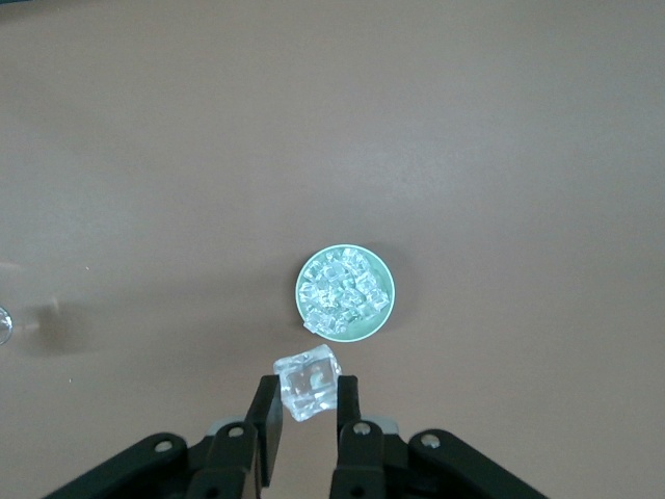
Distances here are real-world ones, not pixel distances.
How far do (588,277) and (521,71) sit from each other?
313 millimetres

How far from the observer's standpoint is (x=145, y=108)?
0.582 m

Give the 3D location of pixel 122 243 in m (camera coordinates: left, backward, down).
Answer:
(0.320, -0.601, -0.011)

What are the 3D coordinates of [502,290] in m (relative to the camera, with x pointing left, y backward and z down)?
(-0.248, -0.592, 0.058)

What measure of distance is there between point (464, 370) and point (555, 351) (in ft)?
0.452

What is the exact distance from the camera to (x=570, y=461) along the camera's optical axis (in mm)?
614

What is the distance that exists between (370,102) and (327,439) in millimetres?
509

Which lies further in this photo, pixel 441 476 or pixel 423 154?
pixel 423 154

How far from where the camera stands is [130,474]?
0.097 metres

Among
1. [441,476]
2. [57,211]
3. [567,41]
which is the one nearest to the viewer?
[441,476]

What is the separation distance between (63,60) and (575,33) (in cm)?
73.0

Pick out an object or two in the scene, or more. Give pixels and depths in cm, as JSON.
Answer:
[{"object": "cube", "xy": [309, 384], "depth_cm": 17.5}]

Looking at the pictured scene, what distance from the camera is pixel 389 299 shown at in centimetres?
55.5

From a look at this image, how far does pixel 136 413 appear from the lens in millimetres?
626

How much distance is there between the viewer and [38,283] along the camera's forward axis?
24.04 inches

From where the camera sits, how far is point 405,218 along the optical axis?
0.587 metres

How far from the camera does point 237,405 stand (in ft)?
2.033
